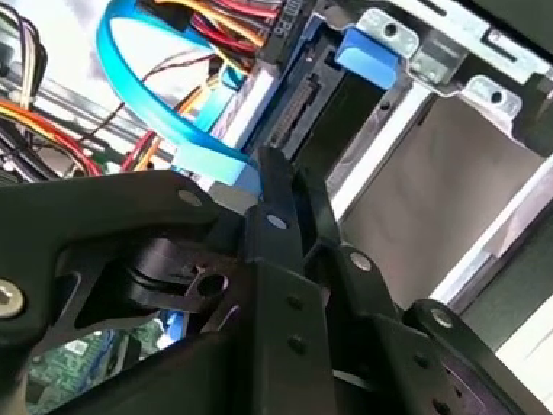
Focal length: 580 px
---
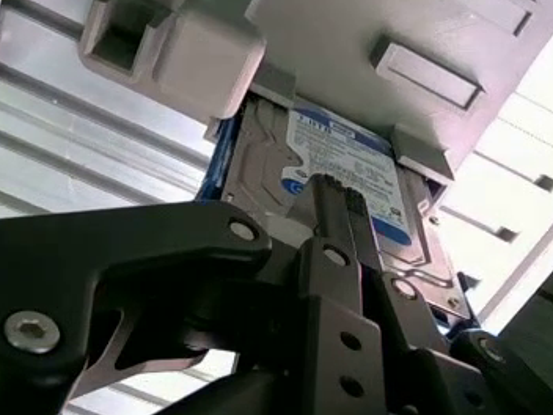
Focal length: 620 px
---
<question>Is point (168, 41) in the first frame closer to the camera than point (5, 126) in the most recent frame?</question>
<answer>yep</answer>
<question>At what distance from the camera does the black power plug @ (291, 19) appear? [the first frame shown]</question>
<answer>15.6 cm</answer>
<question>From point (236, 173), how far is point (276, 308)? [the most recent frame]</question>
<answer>12.4 cm</answer>
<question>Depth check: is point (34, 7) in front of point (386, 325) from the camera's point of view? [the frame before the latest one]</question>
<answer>nope</answer>
